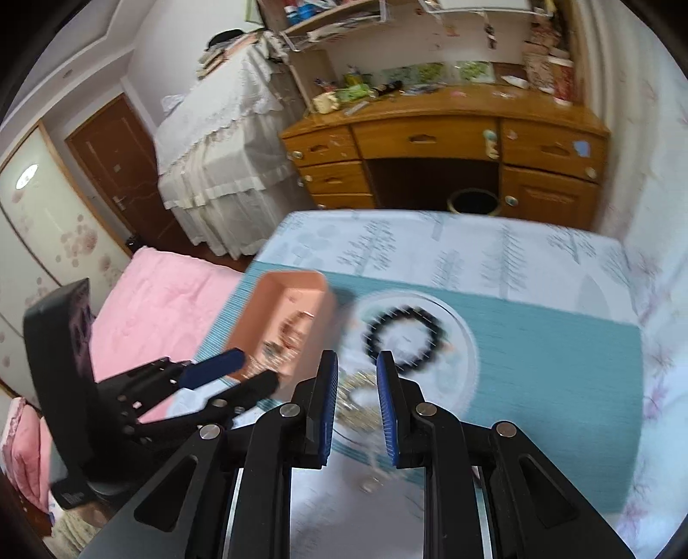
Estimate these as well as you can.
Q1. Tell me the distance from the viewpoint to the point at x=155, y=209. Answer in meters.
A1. 2.39 m

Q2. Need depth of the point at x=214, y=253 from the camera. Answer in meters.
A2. 1.90 m

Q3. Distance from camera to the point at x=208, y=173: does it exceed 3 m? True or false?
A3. false

